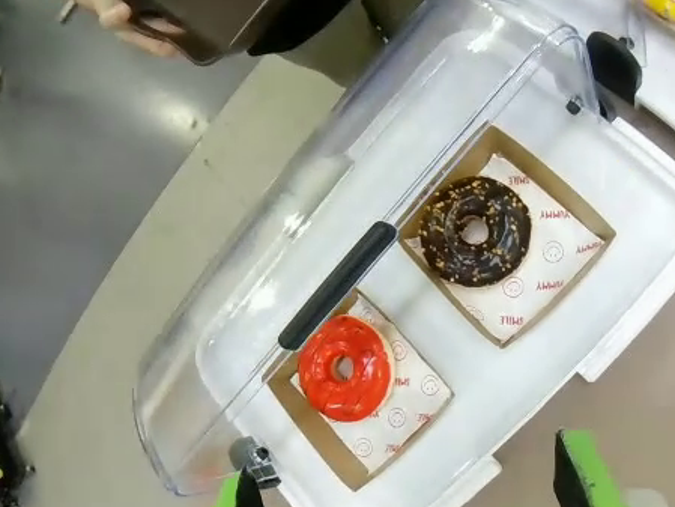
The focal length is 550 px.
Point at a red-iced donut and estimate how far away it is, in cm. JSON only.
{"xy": [346, 372], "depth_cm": 48.9}
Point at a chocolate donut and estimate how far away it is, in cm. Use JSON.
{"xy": [466, 264], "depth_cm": 44.5}
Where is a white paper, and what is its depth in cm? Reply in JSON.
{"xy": [563, 244], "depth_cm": 42.7}
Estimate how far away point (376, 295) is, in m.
0.498
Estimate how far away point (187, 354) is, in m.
0.387
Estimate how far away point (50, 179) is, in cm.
218.9
